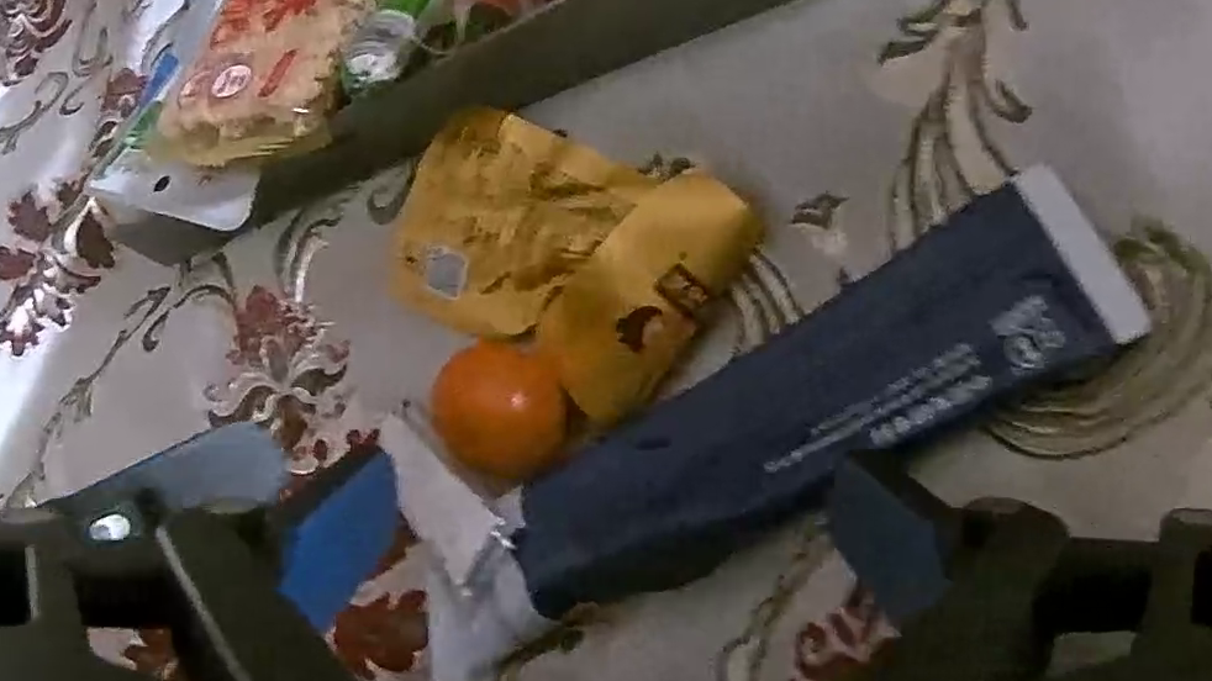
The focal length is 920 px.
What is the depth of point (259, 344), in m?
0.31
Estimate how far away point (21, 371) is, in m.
0.38
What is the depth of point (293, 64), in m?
0.27
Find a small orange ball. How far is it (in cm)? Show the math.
Pixel: (498, 399)
Edges: (435, 381), (565, 439)
Size in the image = √((565 - 435)² + (439 - 381)²) = 142 px
True size ≈ 3.5 cm
Depth = focal length × true size / size in the image = 920 × 3.5 / 142 = 22.7 cm
